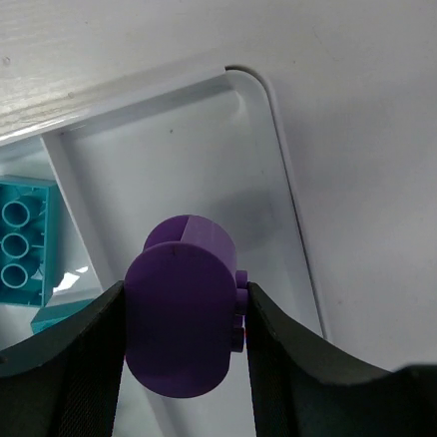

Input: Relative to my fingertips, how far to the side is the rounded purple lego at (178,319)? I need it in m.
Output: 0.001 m to the left
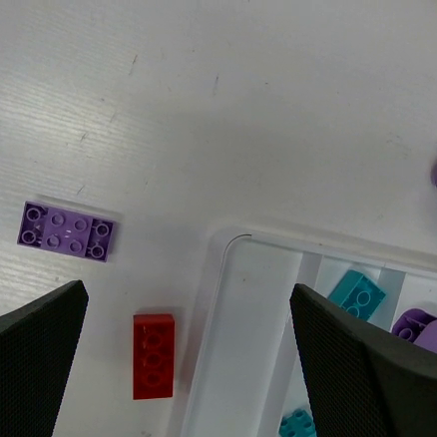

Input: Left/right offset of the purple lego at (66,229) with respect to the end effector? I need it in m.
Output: 0.093 m to the left
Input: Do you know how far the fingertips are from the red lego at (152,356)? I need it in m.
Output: 0.175 m
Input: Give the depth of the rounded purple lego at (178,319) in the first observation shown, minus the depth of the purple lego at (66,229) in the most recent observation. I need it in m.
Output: -0.154 m
